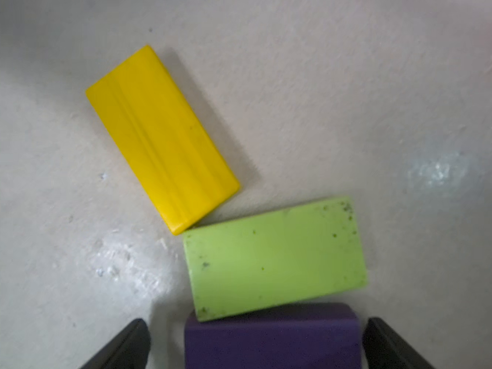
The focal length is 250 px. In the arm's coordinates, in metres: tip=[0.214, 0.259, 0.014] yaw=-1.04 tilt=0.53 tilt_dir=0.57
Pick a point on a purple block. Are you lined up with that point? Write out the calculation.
Purple block: pixel (276, 359)
Where the gripper would land: (258, 337)
Error right in the picture ≈ 0.007 m
Error up in the picture ≈ -0.004 m
Picture right, in the arm's axes = (cos(yaw), sin(yaw)) = (cos(-1.04), sin(-1.04)) = (0.506, -0.862)
Picture up, in the arm's axes = (-sin(yaw), cos(yaw)) = (0.862, 0.506)
Move = error right × picture right + error up × picture up = 0.007 × (0.506, -0.862) + (-0.004) × (0.862, 0.506) = (0.000, -0.008) m
New position = tip + move = (0.214, 0.259) + (0.000, -0.008) = (0.214, 0.251) m
Distance to move = √(0.000² + (-0.008)²) = 0.008 m
Lined up (within 0.02 m)? 0.008 < 0.02, so yes
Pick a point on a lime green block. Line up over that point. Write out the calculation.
Lime green block: pixel (271, 259)
Where the gripper would land: (258, 337)
Error right in the picture ≈ 0.004 m
Error up in the picture ≈ 0.029 m
Picture right, in the arm's axes = (cos(yaw), sin(yaw)) = (cos(-1.04), sin(-1.04)) = (0.506, -0.862)
Picture up, in the arm's axes = (-sin(yaw), cos(yaw)) = (0.862, 0.506)
Move = error right × picture right + error up × picture up = 0.004 × (0.506, -0.862) + 0.029 × (0.862, 0.506) = (0.027, 0.011) m
New position = tip + move = (0.214, 0.259) + (0.027, 0.011) = (0.241, 0.270) m
Distance to move = √(0.027² + 0.011²) = 0.029 m
Already lined up (within 0.02 m)? 0.029 ≥ 0.02, so no
